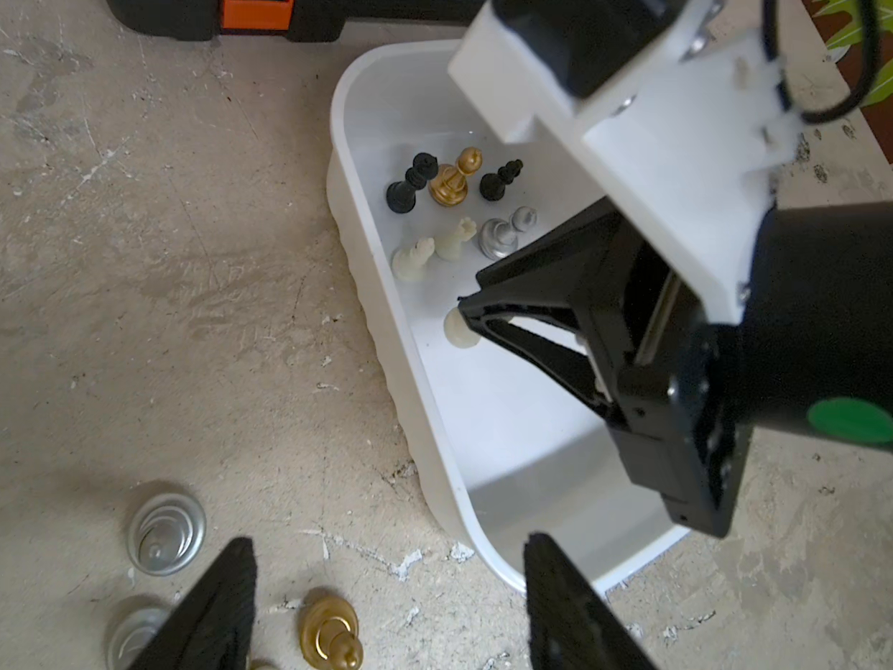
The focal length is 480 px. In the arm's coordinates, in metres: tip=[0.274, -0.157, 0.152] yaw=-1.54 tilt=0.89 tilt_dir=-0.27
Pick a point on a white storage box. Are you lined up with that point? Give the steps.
White storage box: pixel (519, 466)
Spot straight below the gripper: (290, 522)
Gap right in the image: about 0.122 m
Gap up in the image: about 0.023 m
Image right, in the arm's axes = (cos(yaw), sin(yaw)) = (cos(-1.54), sin(-1.54)) = (0.031, -1.000)
Image up, in the arm's axes = (-sin(yaw), cos(yaw)) = (1.000, 0.031)
Move = gap right * image right + gap up * image up = 0.122 * (0.031, -1.000) + 0.023 * (1.000, 0.031) = (0.027, -0.121) m
Goal = tip + move = (0.274, -0.157) + (0.027, -0.121) = (0.301, -0.278) m
Distance to move = sqrt(0.027^2 + (-0.121)^2) = 0.124 m
Lined up (within 0.02 m)? 0.124 >= 0.02, so no
